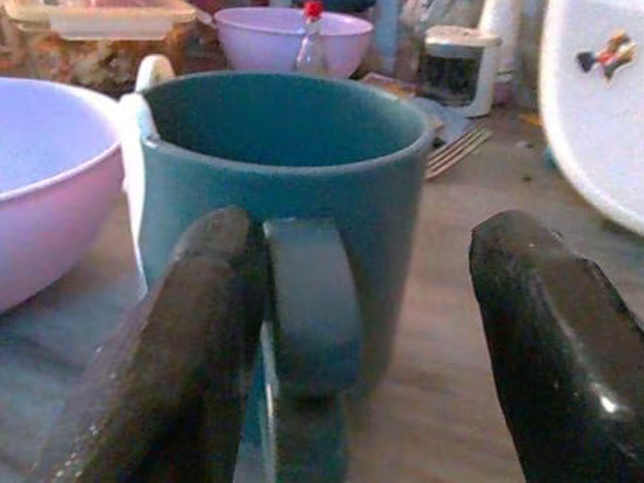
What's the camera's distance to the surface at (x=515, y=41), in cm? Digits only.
50.5
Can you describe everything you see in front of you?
A teal mug stands on a cluttered tabletop between my two black gripper fingers, with its handle facing me. Around it are pinkish-purple bowls, a fork, a white round-edged object with a small decoration, and a small clear bottle with a red top. Further back there is a clear container with a pale lid and a dark jar-like item with a white top.
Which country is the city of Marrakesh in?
Morocco
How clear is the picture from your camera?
Grainy and somewhat soft
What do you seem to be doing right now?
I seem to be reaching for a teal mug, probably to grasp it by the handle.
